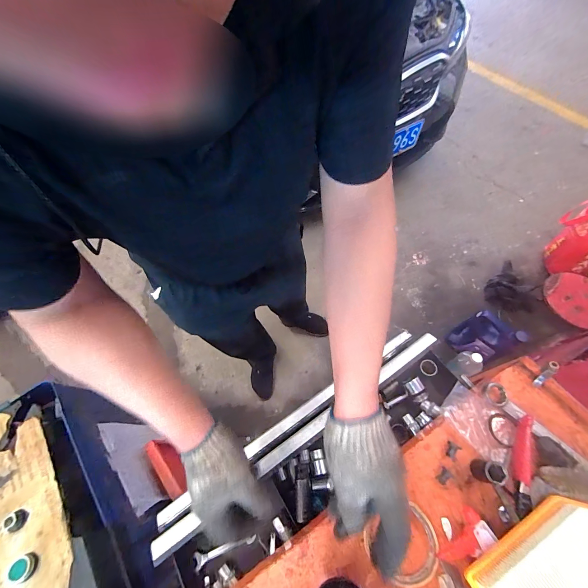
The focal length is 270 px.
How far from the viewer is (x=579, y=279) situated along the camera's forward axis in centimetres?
130.6

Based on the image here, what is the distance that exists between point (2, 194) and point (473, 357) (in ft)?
4.695

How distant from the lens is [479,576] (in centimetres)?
28.8

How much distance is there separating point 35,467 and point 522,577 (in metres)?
0.714

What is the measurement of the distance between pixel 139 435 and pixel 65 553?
0.282 metres

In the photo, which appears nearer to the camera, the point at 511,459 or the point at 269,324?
the point at 511,459

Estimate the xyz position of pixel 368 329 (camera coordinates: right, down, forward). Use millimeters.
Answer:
(92, 44, 335)

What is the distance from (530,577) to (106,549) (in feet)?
1.862

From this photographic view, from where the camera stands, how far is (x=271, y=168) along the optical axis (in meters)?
0.283

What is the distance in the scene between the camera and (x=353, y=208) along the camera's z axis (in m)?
0.353

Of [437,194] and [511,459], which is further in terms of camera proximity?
[437,194]

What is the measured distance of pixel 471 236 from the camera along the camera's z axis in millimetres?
1878

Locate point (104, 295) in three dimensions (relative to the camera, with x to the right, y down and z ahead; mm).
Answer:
(-262, 2, 379)

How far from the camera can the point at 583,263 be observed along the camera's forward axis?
1.457 meters

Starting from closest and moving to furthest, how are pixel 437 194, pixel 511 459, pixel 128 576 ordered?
pixel 511 459
pixel 128 576
pixel 437 194

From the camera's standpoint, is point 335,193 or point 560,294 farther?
point 560,294

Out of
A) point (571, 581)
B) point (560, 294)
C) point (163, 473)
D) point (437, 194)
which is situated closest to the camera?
point (571, 581)

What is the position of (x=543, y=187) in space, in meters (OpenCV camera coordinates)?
(1.796, -0.770, 1.974)

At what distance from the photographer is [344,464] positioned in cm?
28.4

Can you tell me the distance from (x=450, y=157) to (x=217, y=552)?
2.669m

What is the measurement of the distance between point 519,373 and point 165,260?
23.33 inches

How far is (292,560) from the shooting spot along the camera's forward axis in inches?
13.78

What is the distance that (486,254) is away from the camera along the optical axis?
180.2cm
